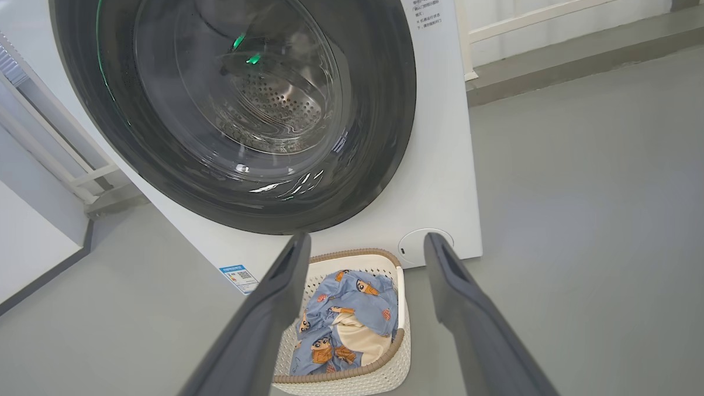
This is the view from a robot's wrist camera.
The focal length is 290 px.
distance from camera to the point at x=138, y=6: 33.0 centimetres
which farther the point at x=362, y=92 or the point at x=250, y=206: The point at x=250, y=206
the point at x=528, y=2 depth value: 96.9 centimetres
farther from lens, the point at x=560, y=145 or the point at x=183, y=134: The point at x=560, y=145
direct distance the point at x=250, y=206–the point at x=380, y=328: 28.0 centimetres
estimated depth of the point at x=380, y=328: 45.4 centimetres
